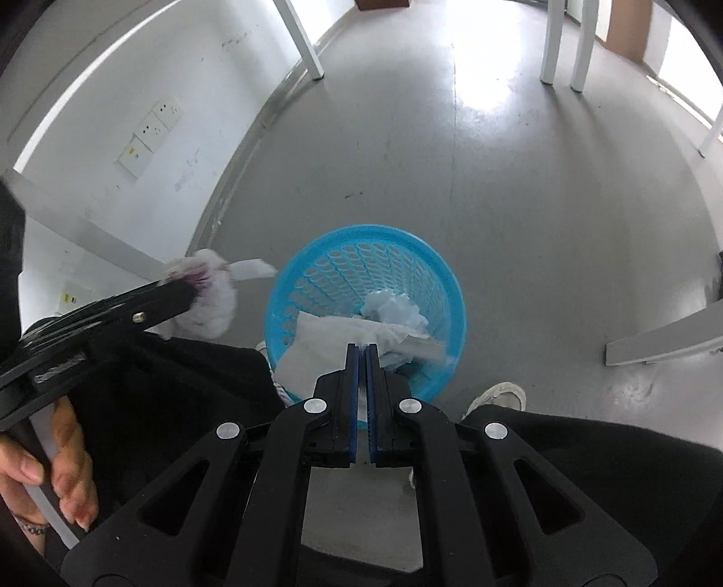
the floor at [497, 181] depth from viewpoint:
613 millimeters
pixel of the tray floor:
No tray floor in this image
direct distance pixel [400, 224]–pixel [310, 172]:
336 millimeters
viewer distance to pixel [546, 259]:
522 millimeters
